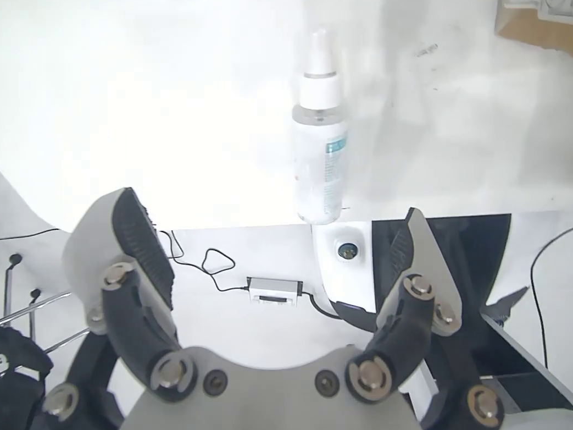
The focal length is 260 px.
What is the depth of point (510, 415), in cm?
31.3
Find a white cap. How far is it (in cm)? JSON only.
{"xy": [321, 89], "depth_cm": 16.3}
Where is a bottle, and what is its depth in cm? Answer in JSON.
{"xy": [318, 113], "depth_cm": 17.1}
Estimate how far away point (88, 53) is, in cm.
19.2
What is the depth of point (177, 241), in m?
1.227
